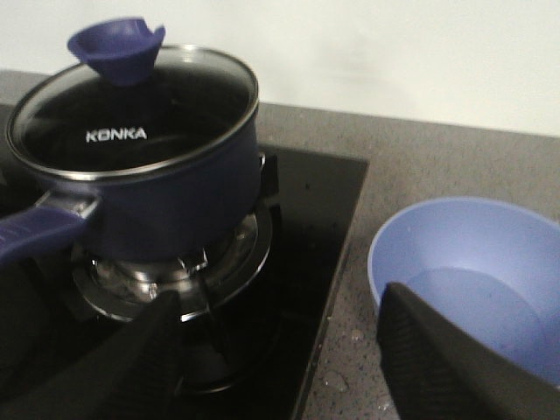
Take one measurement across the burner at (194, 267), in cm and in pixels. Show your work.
Real size ≈ 15.4 cm
Opposite edges: (82, 295), (268, 250)
Apparent size = √((268 - 82)² + (295 - 250)²) = 191 px
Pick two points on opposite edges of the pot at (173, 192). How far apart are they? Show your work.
Real size ≈ 15.3 cm
Opposite edges: (7, 141), (255, 139)
Apparent size = √((255 - 7)² + (141 - 139)²) = 248 px
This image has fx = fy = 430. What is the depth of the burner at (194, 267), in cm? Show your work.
Depth = focal length · real size / apparent size = 430 · 15.4 / 191 = 34.7 cm
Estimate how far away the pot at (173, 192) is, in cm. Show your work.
Depth = focal length · real size / apparent size = 430 · 15.3 / 248 = 26.5 cm
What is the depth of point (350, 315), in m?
0.336
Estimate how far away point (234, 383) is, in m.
0.295
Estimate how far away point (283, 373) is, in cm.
29.9
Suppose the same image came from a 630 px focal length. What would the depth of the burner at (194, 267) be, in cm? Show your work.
Depth = focal length · real size / apparent size = 630 · 15.4 / 191 = 50.8 cm
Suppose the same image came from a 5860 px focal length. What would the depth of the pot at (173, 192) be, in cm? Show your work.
Depth = focal length · real size / apparent size = 5860 · 15.3 / 248 = 361.5 cm
